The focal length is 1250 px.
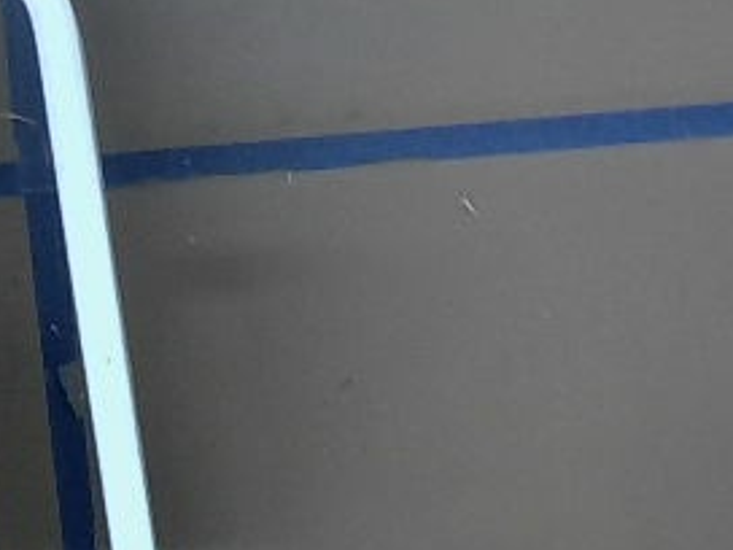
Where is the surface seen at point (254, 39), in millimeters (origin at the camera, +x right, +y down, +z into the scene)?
(-32, -68, 362)

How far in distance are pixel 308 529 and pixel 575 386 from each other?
0.09 metres

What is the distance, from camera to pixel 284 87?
0.36 m

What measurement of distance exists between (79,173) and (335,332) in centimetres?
14.7

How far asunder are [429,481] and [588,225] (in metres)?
0.09

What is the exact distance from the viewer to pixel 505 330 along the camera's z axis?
1.199 feet

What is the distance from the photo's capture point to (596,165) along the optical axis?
0.36 meters

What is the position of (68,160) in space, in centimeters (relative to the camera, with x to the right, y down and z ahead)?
(-5.4, -2.1, 22.8)

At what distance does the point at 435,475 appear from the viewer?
1.201 feet

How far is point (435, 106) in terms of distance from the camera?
0.36 m

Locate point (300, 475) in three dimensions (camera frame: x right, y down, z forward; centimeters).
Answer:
(-1.9, 5.9, 36.5)

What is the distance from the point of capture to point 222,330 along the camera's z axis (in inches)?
14.33

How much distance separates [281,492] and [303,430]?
0.02 meters

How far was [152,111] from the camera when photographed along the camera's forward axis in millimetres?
362

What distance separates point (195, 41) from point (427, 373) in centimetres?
11.7

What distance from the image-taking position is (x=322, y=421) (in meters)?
0.36

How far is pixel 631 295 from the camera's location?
1.200 feet

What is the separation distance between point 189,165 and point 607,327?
0.13m
